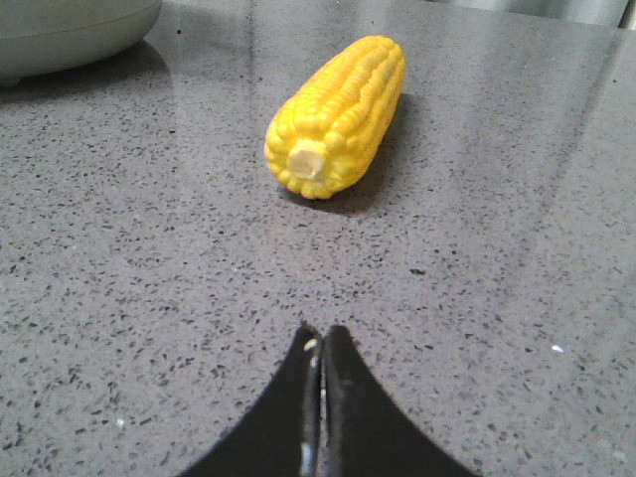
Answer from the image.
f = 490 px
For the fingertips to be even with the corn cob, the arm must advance 11.1 centimeters.
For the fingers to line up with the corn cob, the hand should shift 0.7 centimeters right.
